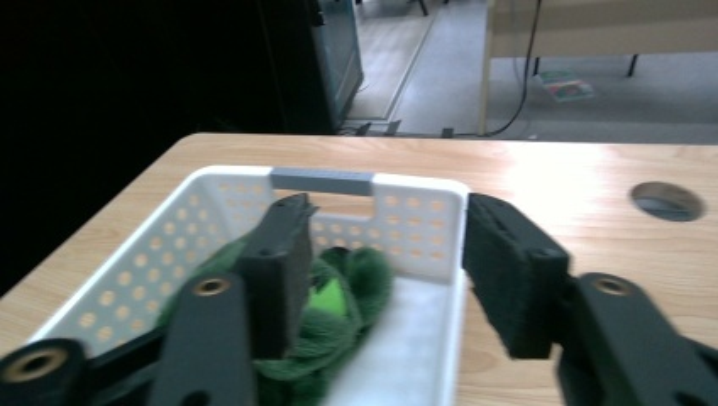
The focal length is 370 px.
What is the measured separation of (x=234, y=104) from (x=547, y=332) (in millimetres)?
1480

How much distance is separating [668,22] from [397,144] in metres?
1.279

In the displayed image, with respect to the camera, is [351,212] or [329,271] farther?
[351,212]

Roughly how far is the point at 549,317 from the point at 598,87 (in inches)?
82.45

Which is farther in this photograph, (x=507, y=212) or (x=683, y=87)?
(x=683, y=87)

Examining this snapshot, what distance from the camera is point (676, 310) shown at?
9.08 inches

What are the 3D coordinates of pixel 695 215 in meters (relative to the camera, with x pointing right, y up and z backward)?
(0.262, -0.010, -0.284)

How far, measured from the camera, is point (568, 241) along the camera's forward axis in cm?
28.2

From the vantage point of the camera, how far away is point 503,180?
0.346 metres

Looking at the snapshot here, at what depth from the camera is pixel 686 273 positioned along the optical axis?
249 mm

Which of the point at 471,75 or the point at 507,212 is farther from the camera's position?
the point at 471,75

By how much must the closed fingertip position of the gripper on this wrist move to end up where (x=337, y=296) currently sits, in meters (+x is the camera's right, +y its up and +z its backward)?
(-0.021, -0.048, -0.100)

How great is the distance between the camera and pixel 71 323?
205mm

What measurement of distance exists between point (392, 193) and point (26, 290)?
34.7 cm

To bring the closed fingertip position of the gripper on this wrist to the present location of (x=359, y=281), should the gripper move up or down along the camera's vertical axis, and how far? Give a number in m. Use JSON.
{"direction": "down", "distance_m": 0.049}

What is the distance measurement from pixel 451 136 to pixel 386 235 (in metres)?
1.444

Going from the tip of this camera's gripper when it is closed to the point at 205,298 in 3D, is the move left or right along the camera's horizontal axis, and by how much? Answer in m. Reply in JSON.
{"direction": "left", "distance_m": 0.035}

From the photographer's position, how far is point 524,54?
1.302 meters

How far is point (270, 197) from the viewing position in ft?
0.926

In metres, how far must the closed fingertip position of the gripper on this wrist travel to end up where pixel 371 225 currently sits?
0.156

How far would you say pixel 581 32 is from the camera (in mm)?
1213

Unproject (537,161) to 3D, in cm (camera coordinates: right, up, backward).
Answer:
(17.6, 4.0, -35.9)

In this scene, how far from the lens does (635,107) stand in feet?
5.176

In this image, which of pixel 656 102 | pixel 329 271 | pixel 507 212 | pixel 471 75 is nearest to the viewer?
pixel 507 212

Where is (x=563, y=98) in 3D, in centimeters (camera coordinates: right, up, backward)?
(96.0, 48.7, -171.7)

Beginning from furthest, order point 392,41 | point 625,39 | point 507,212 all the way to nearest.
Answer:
point 392,41 > point 625,39 > point 507,212

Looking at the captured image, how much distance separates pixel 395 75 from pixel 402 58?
256 mm
